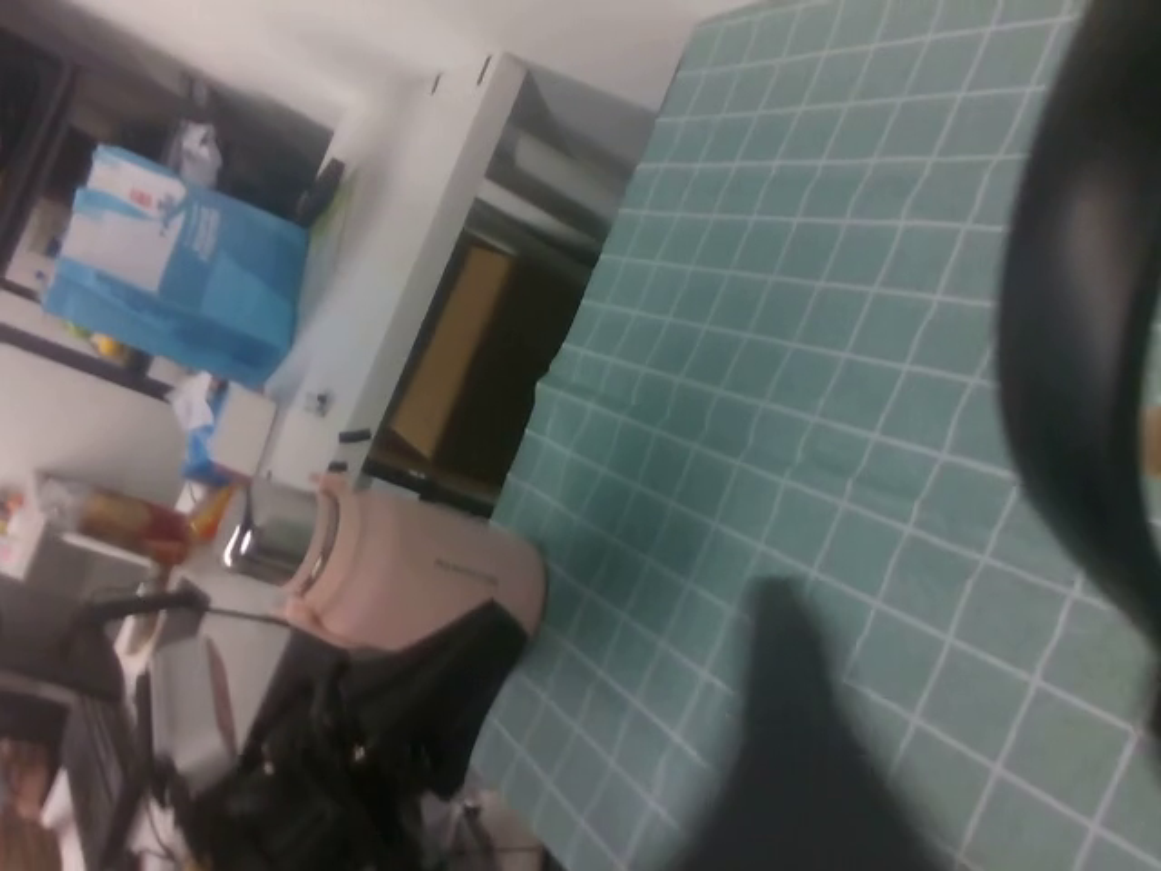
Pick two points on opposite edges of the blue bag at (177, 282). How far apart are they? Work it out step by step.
Actual span ~ 25.2 cm
Edges: (152, 352), (213, 189)
Span in pixels = sqrt((213 - 152)**2 + (352 - 189)**2) = 174 px
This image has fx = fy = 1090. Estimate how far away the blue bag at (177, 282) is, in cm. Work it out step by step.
Distance = focal length * actual span / span in pixels = 1090 * 25.2 / 174 = 157.9 cm
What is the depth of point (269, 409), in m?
1.513
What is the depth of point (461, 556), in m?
0.795
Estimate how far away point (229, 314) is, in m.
1.556
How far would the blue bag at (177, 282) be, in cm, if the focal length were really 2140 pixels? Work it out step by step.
Distance = focal length * actual span / span in pixels = 2140 * 25.2 / 174 = 309.9 cm
